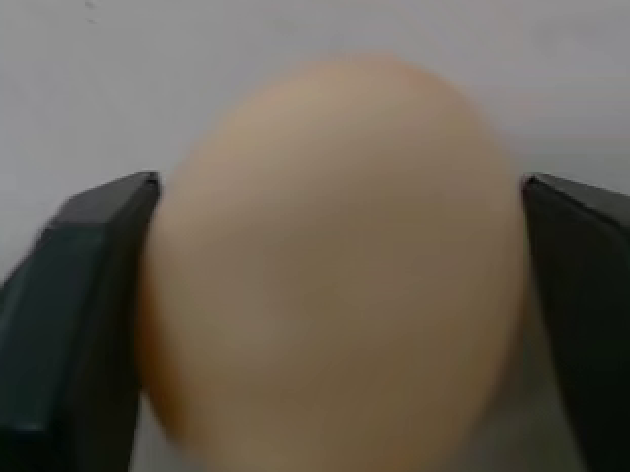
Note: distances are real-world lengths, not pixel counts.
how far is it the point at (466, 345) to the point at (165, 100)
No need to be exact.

around 6 cm

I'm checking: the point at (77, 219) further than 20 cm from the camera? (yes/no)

no

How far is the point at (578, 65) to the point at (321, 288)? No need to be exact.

around 6 cm

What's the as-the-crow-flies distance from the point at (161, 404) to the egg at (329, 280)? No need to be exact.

around 2 cm

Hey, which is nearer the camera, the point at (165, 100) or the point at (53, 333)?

the point at (53, 333)

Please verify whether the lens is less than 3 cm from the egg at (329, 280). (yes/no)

no

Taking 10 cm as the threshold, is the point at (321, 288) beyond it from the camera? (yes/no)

no

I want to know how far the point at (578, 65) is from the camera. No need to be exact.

around 12 cm

